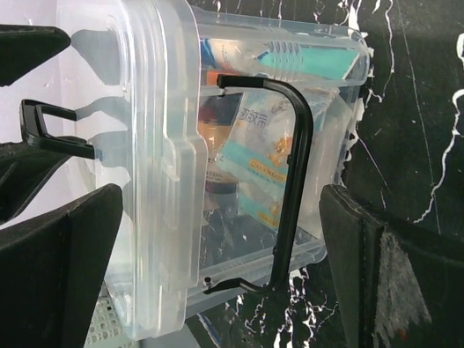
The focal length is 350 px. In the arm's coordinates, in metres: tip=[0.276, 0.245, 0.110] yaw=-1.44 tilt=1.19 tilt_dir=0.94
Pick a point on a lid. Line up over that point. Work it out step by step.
Lid: pixel (132, 94)
Going straight down, the gripper lands at: (370, 164)
Gap right in the image: about -0.003 m
Gap up in the image: about 0.040 m
Image right, in the arm's axes = (cos(yaw), sin(yaw)) = (cos(-1.44), sin(-1.44)) = (0.130, -0.991)
Image up, in the arm's axes = (-sin(yaw), cos(yaw)) = (0.991, 0.130)
Move = gap right * image right + gap up * image up = -0.003 * (0.130, -0.991) + 0.040 * (0.991, 0.130) = (0.039, 0.008) m
Goal = tip + move = (0.276, 0.245) + (0.039, 0.008) = (0.315, 0.253) m
Length of the move = sqrt(0.039^2 + 0.008^2) = 0.040 m
Lined up before moving (within 0.02 m)? 0.040 >= 0.02, so no
